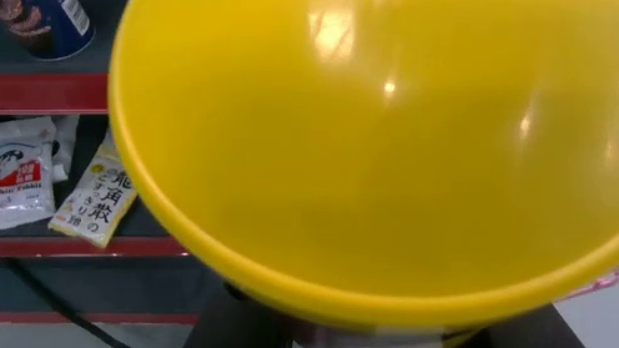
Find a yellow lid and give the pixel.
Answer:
(406, 131)

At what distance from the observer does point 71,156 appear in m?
0.858

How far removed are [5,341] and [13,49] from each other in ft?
3.468

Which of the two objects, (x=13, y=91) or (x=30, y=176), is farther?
(x=30, y=176)

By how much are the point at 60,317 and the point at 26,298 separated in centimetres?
10.6

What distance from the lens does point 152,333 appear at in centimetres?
113.3

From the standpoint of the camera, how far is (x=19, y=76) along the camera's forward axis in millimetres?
411

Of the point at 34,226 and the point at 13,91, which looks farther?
the point at 34,226

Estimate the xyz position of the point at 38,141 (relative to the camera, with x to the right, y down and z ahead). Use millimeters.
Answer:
(-531, -63, 828)

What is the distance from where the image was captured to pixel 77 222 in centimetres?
75.9

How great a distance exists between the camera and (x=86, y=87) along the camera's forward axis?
41.0cm

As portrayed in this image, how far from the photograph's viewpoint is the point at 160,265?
1.115 m

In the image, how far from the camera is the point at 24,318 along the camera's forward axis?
1.119 metres

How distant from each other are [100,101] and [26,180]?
1.662 feet

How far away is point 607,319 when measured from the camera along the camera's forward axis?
1197mm

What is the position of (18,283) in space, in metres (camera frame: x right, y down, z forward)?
(-0.791, 0.300, 1.132)
